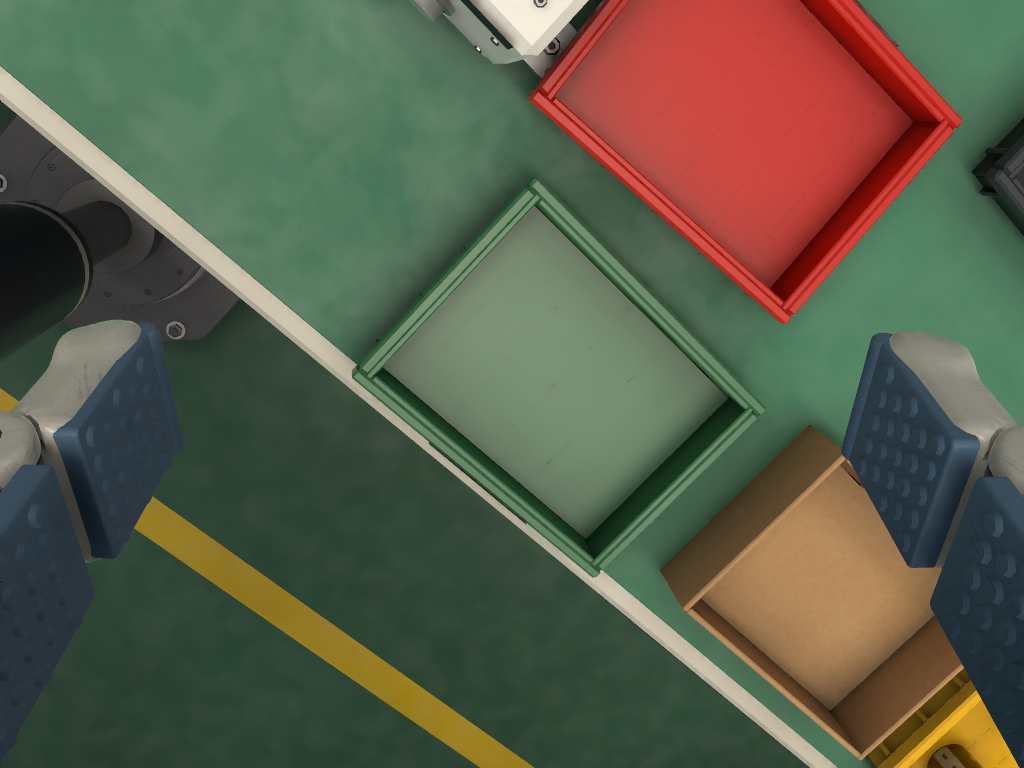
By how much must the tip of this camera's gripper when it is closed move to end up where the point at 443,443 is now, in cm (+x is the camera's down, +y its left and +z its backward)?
(3.4, 4.0, -37.4)

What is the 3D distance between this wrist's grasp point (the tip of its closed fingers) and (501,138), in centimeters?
38.2

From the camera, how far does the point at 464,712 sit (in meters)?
1.561

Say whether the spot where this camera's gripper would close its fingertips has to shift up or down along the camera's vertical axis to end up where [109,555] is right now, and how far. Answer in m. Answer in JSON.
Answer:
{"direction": "down", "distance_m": 0.023}

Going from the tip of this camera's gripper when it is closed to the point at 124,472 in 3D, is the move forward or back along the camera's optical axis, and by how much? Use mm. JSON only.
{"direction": "back", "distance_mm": 18}

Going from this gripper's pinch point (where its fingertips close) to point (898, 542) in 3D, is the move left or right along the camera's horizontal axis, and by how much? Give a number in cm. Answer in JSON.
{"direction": "right", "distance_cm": 5.3}

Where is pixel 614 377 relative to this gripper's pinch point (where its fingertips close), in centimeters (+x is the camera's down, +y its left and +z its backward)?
(-0.4, -6.2, -40.6)

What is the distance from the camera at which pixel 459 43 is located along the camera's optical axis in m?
0.479

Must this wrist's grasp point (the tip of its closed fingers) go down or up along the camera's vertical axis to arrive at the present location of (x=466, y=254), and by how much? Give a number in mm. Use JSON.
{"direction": "up", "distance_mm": 70}

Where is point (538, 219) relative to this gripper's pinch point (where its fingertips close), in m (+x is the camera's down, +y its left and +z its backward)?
(-0.094, -0.015, -0.369)

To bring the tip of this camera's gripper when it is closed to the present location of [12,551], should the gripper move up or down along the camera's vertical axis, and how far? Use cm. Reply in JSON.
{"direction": "down", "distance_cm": 1.8}

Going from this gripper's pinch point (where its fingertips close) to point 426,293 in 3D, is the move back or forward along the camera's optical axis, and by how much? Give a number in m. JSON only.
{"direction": "forward", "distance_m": 0.349}

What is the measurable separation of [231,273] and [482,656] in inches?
45.88

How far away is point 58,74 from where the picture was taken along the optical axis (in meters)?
0.455

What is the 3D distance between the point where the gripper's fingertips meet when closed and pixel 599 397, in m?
0.412

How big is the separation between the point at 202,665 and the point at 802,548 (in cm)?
116.0

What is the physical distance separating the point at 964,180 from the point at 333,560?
113.1 cm

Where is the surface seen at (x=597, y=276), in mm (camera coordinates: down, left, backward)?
(-63, -50, -525)

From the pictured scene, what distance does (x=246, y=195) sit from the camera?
48.6 cm

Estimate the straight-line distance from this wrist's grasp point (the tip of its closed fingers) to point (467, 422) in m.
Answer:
0.402
